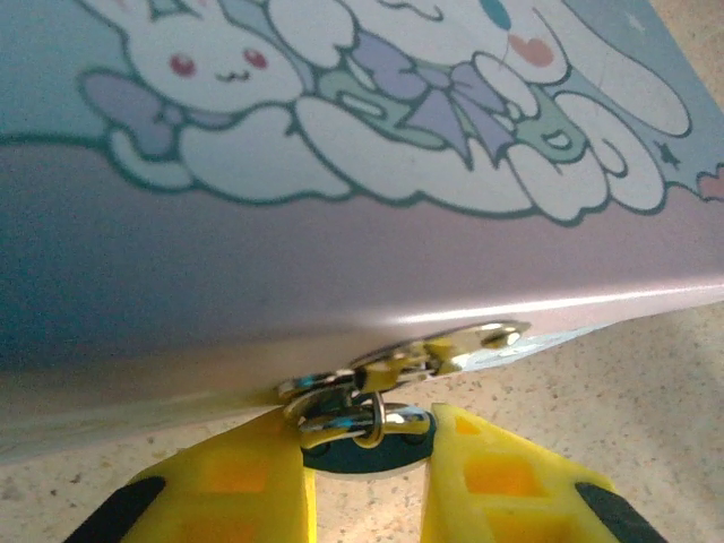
<question>Answer this for the image: the point at (360, 425) closer to the camera than the tin at (339, 226)?</question>
<answer>nope</answer>
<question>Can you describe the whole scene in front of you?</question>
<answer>A pastel box decorated with white cartoon characters, including a bunny with a purple bow, sits on a pale speckled surface. A shiny metal clasp is on its front edge, and yellow gripper fingers are positioned around the clasp.</answer>
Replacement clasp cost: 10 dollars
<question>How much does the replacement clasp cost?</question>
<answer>The replacement clasp costs 10 dollars.</answer>
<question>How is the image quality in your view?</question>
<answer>Slightly soft and grainy</answer>
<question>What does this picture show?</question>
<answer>It shows yellow gripper fingers at the shiny metal clasp of a pastel box decorated with cartoon characters.</answer>
